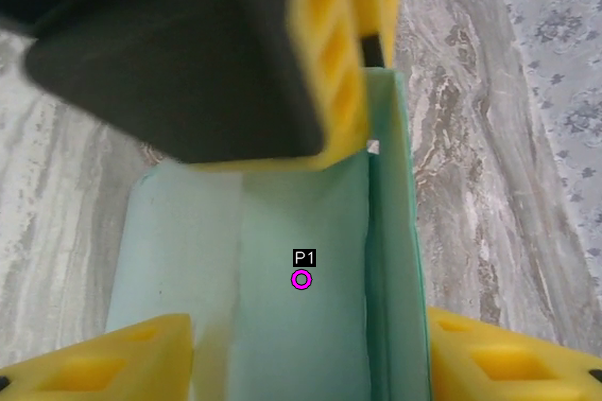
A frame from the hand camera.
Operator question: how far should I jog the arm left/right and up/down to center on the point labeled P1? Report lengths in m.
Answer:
right by 0.001 meters, then up by 0.011 meters
